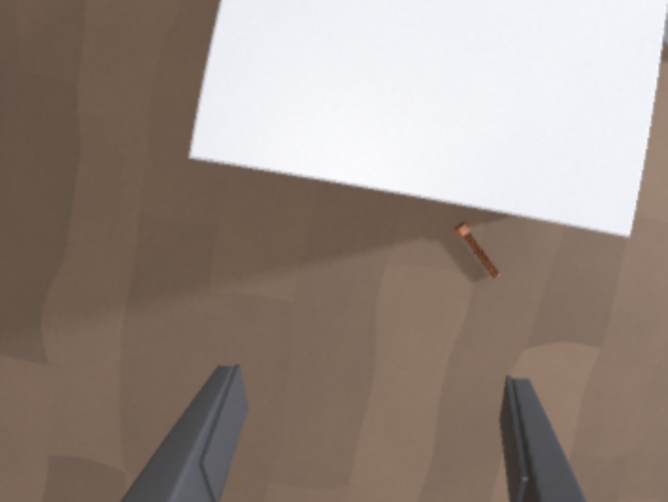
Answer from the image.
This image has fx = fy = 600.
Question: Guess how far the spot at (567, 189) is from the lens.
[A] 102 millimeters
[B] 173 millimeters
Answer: [B] 173 millimeters

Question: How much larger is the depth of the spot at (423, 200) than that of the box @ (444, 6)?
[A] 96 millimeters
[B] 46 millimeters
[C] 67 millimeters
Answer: [A] 96 millimeters

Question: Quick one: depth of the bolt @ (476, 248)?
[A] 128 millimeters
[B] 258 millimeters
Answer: [B] 258 millimeters

